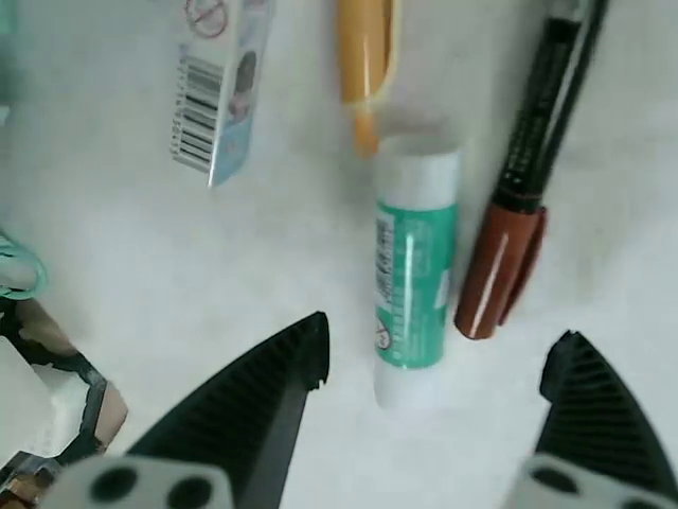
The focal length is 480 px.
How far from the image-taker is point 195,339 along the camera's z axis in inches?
7.64

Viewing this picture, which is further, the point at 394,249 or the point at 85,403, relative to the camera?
the point at 85,403

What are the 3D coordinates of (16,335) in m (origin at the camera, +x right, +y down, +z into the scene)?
(-0.150, 0.036, 0.215)

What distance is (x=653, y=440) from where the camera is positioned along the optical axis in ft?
0.270

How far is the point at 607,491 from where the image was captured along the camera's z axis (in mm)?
71

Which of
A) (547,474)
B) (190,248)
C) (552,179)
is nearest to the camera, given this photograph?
(547,474)

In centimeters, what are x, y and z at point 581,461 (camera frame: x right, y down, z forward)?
(3.8, 3.4, 7.8)

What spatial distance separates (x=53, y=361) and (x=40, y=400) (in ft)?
0.075

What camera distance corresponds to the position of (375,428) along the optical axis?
0.185 m

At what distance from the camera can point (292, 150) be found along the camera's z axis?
14.4cm

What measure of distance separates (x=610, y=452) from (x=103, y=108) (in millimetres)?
168

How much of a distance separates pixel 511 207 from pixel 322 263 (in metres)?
0.062

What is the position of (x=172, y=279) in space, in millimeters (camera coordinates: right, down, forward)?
(-67, 9, 182)

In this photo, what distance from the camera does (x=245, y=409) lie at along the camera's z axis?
0.099m

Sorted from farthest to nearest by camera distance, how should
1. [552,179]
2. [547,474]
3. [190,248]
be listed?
[190,248], [552,179], [547,474]

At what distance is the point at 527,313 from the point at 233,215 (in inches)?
3.92

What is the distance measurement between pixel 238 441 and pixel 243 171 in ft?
0.291

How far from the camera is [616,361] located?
0.481 feet

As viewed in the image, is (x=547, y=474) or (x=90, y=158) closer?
(x=547, y=474)

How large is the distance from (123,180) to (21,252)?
0.066m

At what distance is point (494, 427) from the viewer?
16.9 cm

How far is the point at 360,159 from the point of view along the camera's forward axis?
0.456 feet

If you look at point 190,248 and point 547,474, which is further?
point 190,248
